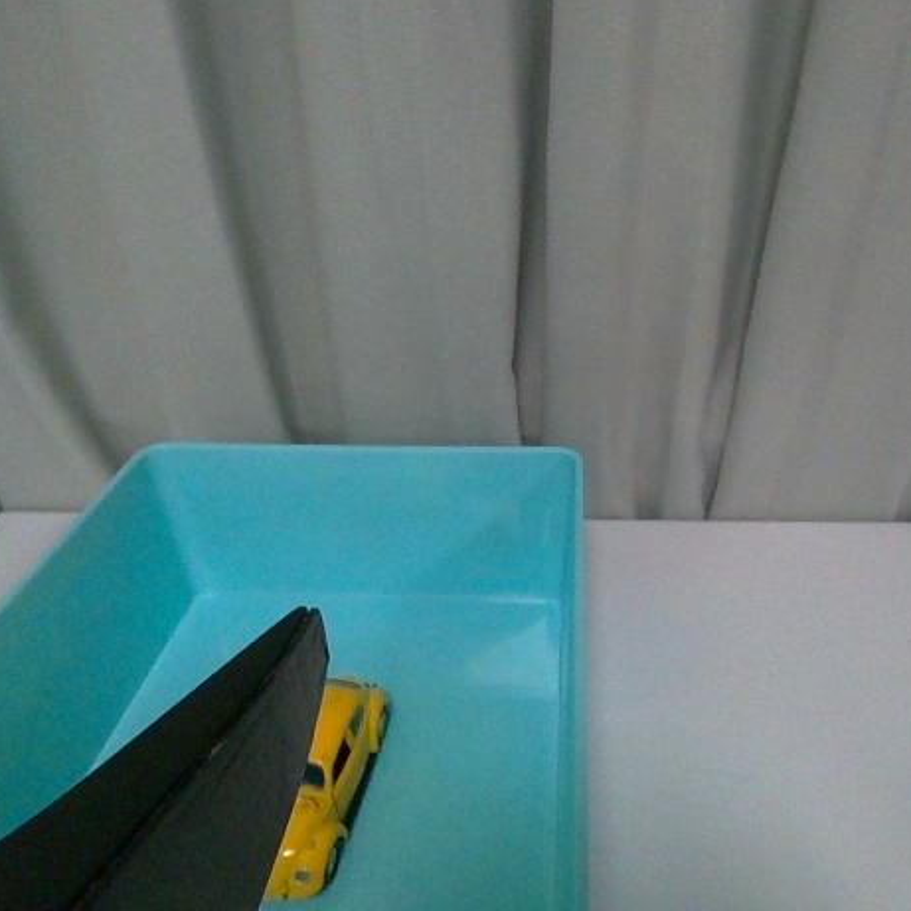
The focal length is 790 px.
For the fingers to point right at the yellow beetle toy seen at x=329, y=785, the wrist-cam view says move down.
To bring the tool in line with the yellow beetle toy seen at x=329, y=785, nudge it left.
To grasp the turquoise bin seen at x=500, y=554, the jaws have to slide left.
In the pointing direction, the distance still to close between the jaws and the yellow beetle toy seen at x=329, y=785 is 14 cm.
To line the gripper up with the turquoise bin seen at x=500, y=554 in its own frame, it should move 4 cm left and 22 cm down.
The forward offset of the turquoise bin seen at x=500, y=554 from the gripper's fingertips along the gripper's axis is 29 cm.
